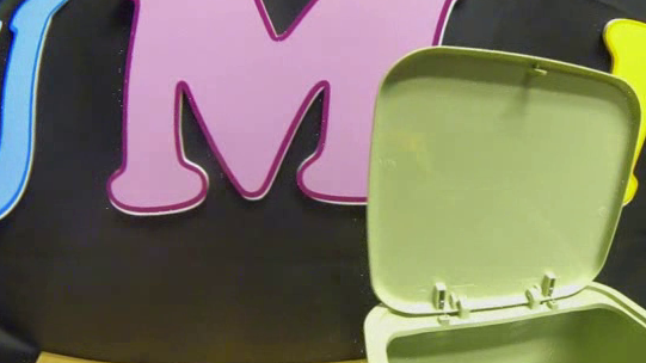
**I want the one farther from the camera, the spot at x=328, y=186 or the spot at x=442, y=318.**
Probably the spot at x=328, y=186.

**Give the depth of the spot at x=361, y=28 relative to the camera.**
It's 32.8 centimeters away.

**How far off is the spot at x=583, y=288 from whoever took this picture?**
I'd say 23.5 centimeters.

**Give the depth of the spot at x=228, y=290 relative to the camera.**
Maybe 43.6 centimeters.

